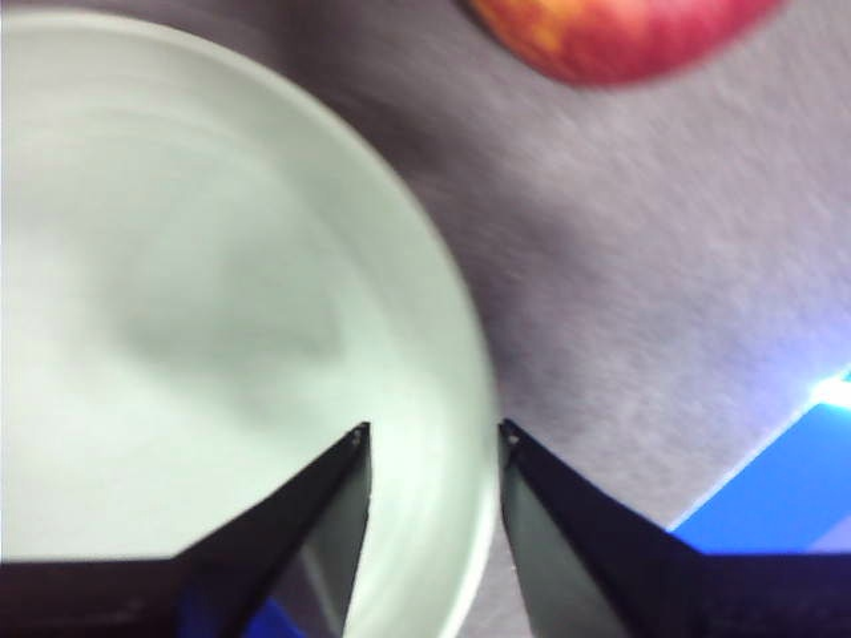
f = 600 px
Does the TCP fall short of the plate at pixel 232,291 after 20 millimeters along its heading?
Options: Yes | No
Yes
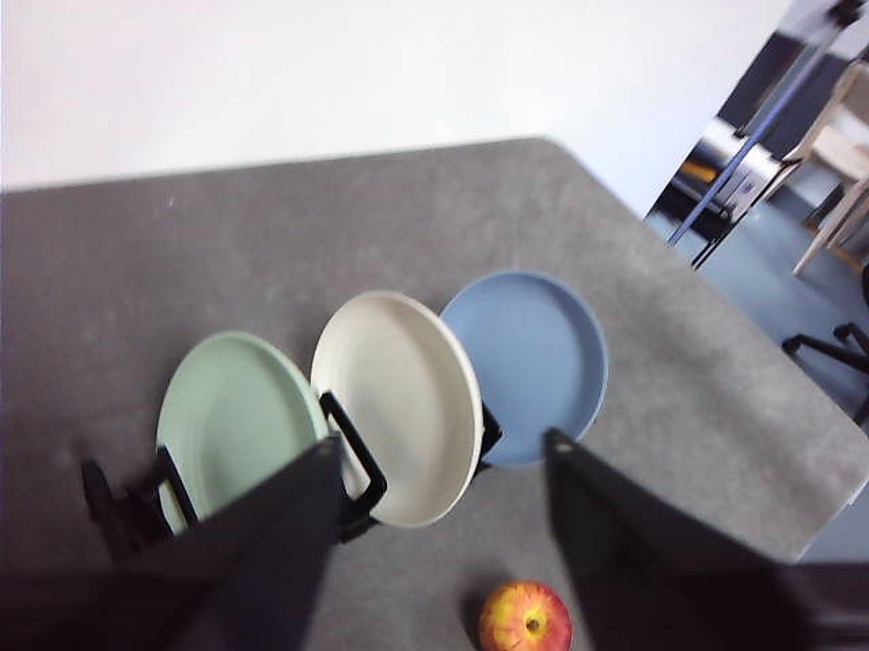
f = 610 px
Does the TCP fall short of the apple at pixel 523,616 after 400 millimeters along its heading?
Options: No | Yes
No
